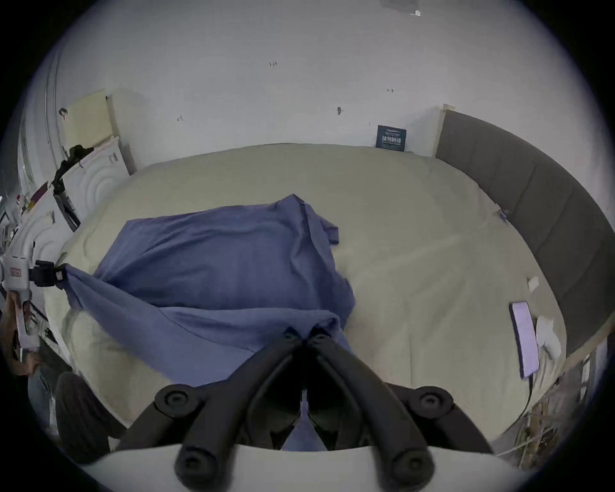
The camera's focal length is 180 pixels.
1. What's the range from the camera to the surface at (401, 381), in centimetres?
16.5 centimetres
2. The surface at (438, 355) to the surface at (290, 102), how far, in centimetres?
112.6 centimetres
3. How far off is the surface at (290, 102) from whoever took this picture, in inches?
30.5 inches
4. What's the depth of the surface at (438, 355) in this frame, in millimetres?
178 millimetres
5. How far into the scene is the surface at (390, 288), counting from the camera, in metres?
0.257 metres
